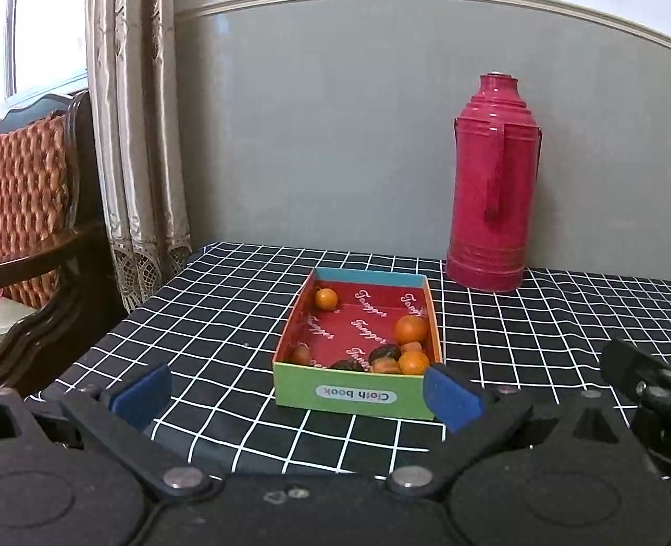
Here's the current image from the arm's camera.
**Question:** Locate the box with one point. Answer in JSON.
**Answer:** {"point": [353, 392]}

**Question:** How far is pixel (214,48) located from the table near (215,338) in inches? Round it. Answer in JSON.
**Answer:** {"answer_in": 24}

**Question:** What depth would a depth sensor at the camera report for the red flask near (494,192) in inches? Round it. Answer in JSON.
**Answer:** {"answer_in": 21}

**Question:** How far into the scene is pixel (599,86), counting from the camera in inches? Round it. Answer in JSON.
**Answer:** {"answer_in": 23}

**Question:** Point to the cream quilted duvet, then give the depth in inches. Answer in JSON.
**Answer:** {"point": null, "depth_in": null}

